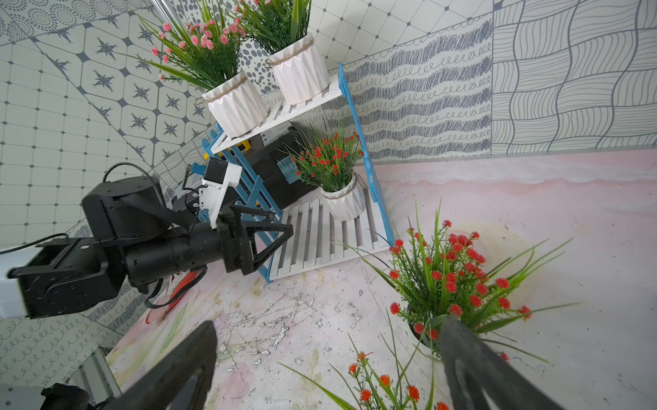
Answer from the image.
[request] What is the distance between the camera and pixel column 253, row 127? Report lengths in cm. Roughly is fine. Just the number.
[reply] 42
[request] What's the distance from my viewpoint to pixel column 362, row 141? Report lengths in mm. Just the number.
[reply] 432
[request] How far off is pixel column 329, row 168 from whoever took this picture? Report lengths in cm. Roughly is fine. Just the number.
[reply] 46
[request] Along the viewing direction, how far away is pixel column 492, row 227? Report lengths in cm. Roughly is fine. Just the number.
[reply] 40
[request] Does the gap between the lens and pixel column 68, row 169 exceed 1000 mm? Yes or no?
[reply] no
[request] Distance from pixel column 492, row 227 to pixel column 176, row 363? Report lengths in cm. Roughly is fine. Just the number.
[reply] 48
